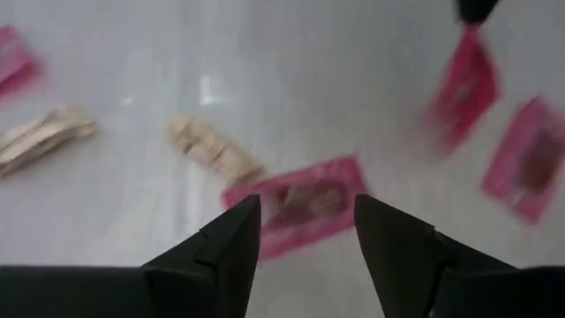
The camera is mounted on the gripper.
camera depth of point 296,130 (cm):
23.4
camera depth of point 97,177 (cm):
20.3
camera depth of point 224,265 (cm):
6.4
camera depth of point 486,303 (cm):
4.7
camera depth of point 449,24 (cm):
29.0
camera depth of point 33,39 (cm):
22.5
